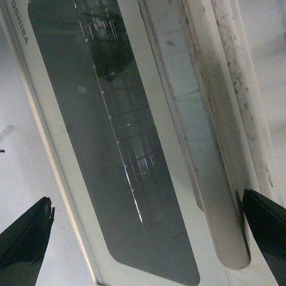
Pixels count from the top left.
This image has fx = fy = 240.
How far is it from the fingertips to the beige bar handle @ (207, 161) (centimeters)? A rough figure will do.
3 cm

